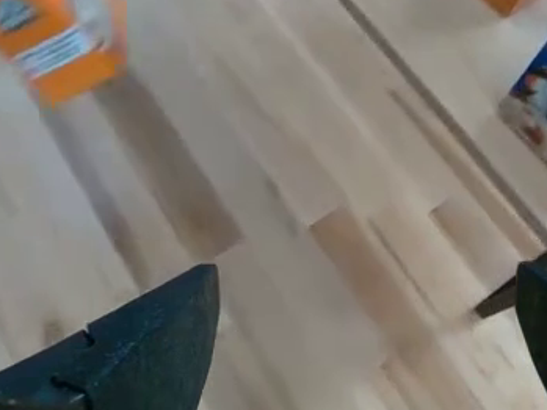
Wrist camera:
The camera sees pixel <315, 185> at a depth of 16.7 in.
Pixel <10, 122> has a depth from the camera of 17.6 in.
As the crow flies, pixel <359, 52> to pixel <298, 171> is 5.4 in.
